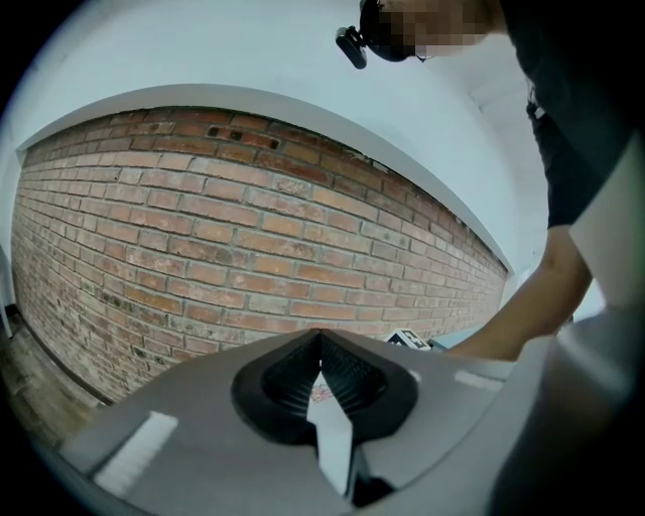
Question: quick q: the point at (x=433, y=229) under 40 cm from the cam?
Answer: no

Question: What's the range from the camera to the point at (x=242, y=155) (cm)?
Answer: 35.4 cm

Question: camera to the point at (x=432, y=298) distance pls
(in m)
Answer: 0.655 m

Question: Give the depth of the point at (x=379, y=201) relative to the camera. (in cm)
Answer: 49.9 cm

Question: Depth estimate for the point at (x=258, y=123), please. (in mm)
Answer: 351 mm

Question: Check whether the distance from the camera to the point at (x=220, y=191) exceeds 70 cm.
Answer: no

